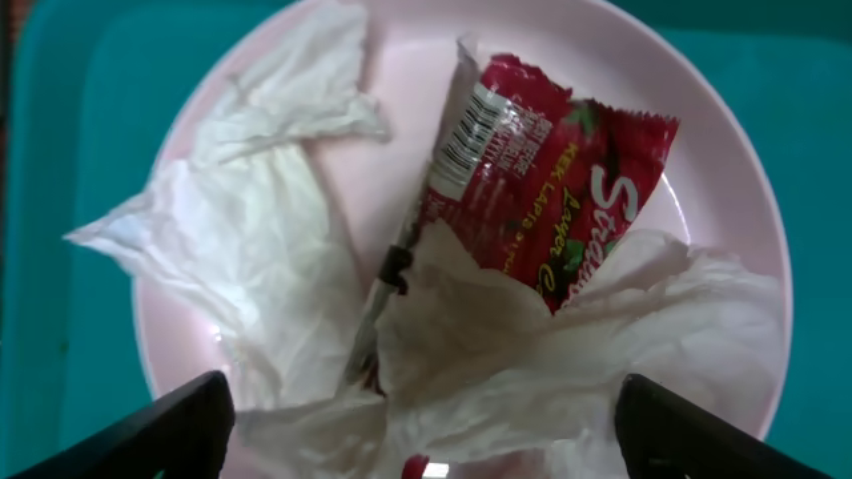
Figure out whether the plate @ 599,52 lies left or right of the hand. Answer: right
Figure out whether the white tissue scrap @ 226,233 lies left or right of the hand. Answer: left
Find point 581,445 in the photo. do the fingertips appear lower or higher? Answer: higher
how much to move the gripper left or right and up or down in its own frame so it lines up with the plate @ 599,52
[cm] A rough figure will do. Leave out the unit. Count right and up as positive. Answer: 5, 7
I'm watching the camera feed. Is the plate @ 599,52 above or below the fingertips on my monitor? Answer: above
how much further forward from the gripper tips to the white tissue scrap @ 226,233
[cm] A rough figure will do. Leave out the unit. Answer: 6
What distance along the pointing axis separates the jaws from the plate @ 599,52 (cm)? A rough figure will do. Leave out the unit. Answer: 5
